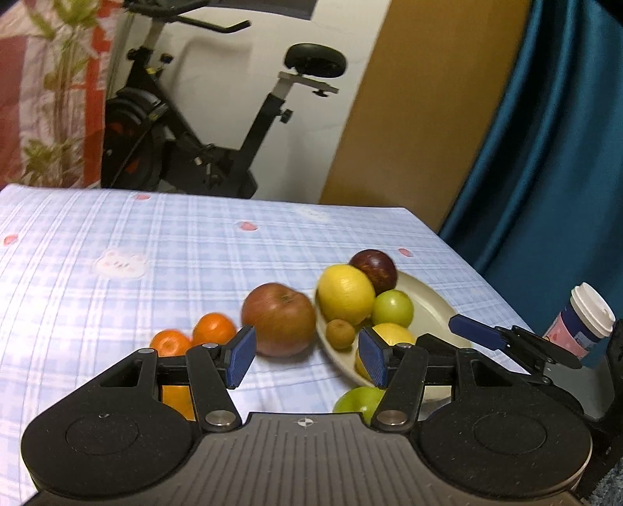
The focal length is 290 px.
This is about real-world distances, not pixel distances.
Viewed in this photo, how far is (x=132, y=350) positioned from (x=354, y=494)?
22.9cm

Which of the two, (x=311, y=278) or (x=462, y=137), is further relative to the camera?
(x=462, y=137)

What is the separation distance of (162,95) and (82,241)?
87.2 cm

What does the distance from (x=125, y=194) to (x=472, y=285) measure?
611 millimetres

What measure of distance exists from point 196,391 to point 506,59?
0.78 m

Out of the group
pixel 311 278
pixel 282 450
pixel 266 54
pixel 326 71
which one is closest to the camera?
pixel 282 450

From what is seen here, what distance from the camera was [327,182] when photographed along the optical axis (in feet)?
2.19

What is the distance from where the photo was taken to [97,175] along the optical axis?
88.6cm

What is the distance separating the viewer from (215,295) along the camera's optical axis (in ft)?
0.94

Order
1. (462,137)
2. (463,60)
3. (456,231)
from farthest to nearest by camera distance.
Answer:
(456,231) → (462,137) → (463,60)

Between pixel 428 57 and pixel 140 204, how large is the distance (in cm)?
61.9

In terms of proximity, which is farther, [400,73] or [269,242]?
[400,73]

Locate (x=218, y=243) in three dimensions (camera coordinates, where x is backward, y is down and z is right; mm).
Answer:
(-358, -27, -111)

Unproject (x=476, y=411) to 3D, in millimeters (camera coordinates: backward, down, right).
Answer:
(-55, 35, 41)

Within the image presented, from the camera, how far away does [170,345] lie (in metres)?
0.19

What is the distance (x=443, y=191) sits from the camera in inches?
24.94

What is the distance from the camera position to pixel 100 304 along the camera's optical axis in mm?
226

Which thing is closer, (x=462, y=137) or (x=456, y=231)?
(x=462, y=137)

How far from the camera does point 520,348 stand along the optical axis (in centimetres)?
19.2

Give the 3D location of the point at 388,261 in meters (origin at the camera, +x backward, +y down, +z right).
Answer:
(-0.313, -0.003, 0.090)

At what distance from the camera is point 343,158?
2.055 feet

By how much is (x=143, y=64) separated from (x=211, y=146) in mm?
514

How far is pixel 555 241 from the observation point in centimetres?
40.0
